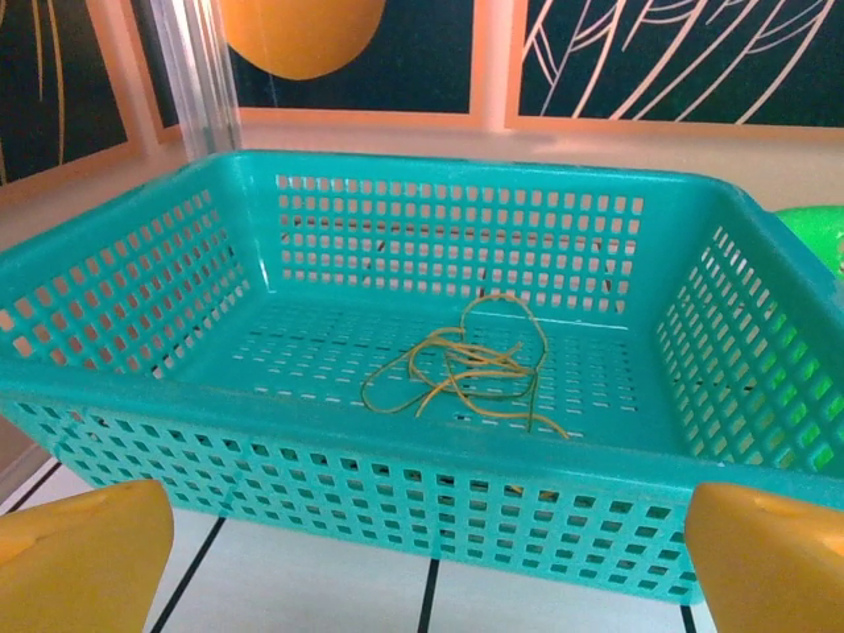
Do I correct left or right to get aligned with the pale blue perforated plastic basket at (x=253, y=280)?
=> Left, judging by the image.
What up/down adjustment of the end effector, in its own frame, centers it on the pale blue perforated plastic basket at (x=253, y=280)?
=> It's 7.5 cm down in the gripper's frame.
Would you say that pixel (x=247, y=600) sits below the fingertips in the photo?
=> Yes.
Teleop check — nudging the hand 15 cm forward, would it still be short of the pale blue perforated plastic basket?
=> Yes.
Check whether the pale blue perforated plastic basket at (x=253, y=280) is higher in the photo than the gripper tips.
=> Yes.
